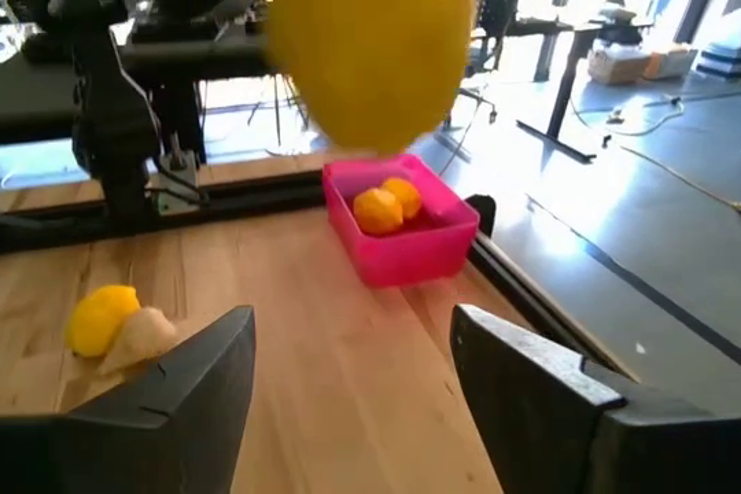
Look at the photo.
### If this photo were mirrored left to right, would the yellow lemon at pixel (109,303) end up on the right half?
yes

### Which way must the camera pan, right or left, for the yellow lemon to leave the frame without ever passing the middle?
right

